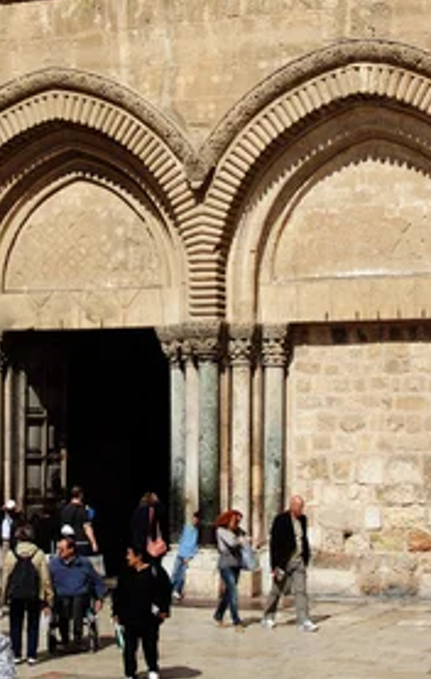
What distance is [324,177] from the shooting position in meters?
21.3

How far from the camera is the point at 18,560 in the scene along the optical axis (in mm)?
16843

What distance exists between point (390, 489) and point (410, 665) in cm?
481

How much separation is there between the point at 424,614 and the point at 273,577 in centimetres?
154

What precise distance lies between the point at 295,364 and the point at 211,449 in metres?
1.29

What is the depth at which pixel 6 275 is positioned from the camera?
75.3 ft

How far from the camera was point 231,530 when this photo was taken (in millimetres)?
19164

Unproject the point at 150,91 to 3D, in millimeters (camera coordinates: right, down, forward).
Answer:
(-701, -2671, 21608)

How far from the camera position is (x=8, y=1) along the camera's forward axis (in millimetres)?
22403

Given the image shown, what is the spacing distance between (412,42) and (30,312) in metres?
5.49

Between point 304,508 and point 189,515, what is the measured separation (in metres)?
1.25

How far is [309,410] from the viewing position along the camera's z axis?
2153 centimetres

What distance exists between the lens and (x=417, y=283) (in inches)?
815

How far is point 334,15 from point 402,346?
352 cm

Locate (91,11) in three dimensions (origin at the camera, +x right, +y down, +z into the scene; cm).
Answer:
(-136, -361, 2194)

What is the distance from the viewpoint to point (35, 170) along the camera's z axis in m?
22.6

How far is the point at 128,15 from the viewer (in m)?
21.7

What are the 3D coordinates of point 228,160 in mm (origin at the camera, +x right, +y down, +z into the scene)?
(143, -1892, 21235)
